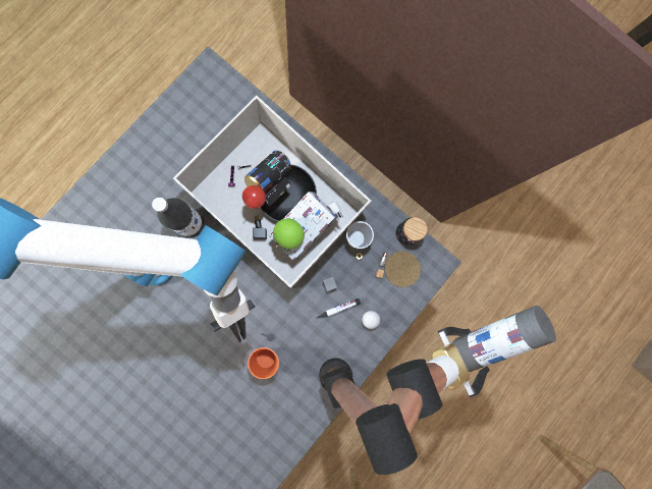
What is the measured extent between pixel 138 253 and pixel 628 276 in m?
2.478

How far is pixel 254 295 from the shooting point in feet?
4.285

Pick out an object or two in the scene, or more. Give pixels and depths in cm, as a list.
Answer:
- box (310, 222): 121.0 cm
- ball (371, 319): 126.9 cm
- coaster (402, 269): 133.4 cm
- jar (412, 230): 124.8 cm

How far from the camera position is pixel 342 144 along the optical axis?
2.345m

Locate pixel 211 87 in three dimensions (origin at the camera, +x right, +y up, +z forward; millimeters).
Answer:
(-336, 461, 1362)

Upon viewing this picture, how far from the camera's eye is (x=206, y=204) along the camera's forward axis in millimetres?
1322

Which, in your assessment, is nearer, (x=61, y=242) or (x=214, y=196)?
(x=61, y=242)

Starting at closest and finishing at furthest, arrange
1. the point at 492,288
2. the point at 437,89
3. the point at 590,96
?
the point at 590,96 < the point at 437,89 < the point at 492,288

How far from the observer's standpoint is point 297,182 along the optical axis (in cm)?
133.7

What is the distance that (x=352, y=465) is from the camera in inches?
86.08

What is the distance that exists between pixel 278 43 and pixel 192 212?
1543 millimetres

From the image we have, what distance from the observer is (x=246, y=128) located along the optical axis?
1295 millimetres

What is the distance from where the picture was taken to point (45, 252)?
61.8cm

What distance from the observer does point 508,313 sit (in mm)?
2304

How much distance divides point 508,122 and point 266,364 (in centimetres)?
94.2

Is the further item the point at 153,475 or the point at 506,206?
the point at 506,206

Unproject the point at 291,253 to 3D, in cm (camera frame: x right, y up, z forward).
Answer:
(-9.0, -2.3, 123.0)

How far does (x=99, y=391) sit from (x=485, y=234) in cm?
183.7
